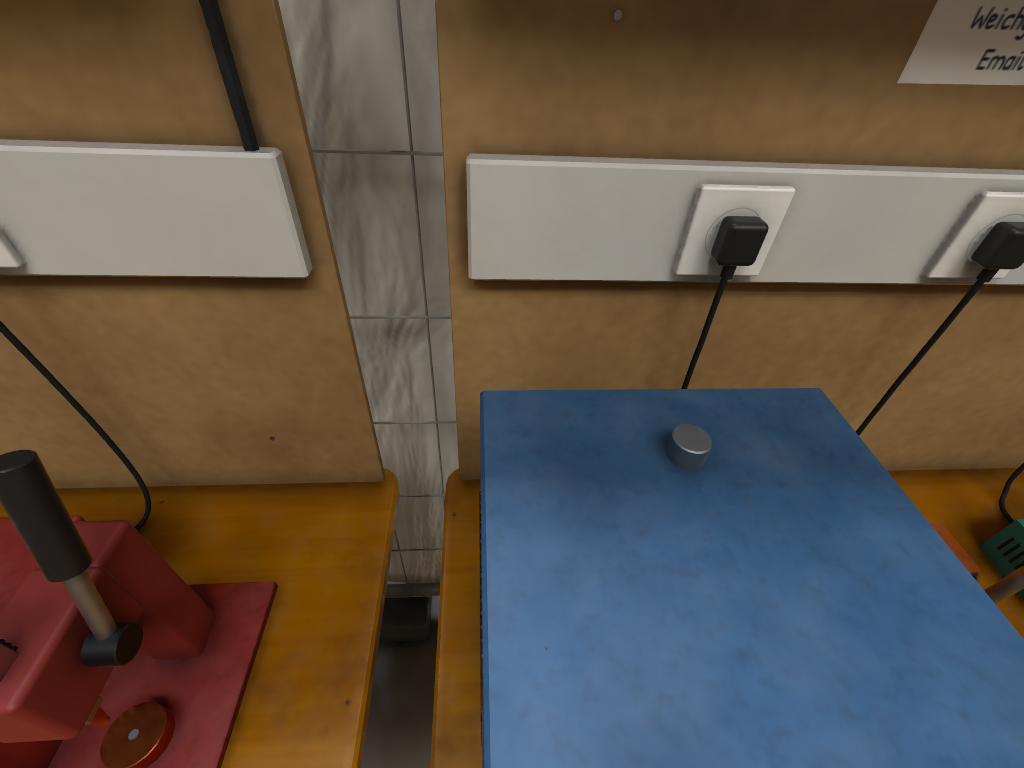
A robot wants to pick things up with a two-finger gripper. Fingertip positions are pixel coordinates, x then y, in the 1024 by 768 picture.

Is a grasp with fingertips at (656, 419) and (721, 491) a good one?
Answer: Yes

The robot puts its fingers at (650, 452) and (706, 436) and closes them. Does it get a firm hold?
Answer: Yes

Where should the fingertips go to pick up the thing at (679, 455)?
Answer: [[653, 438], [719, 468]]

